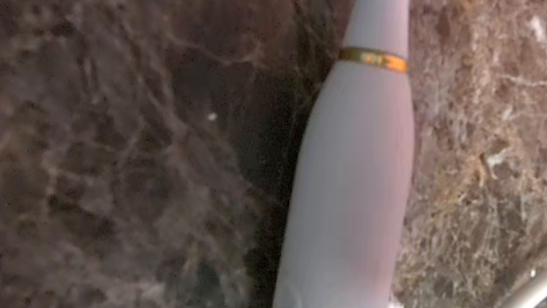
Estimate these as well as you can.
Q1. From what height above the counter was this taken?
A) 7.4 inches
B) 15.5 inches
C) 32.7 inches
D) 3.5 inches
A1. D

